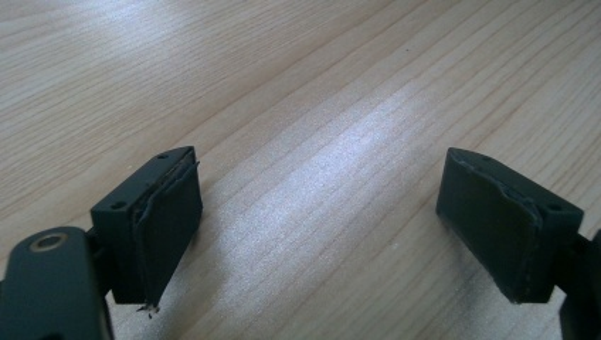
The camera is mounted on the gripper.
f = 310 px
Looking through the camera, point (x=19, y=80) is about 12cm away.
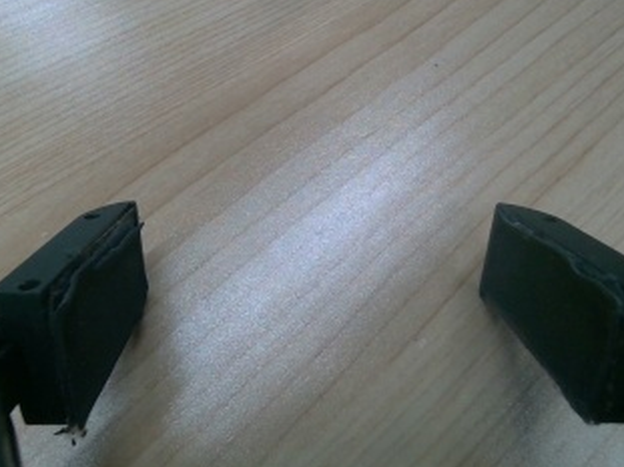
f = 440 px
Looking through the camera, point (x=209, y=279) is about 10cm away.
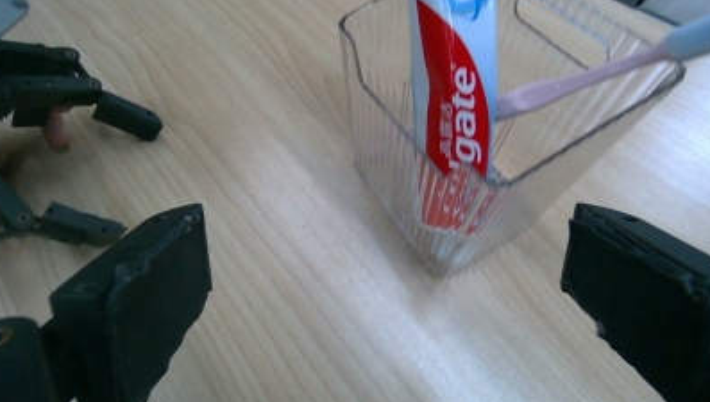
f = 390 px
Looking through the camera, point (x=83, y=36) is about 34cm away.
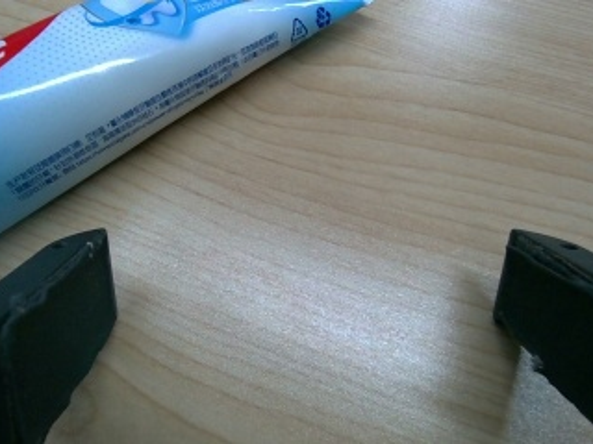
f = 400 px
Looking through the camera, point (x=501, y=282) is about 9cm away.
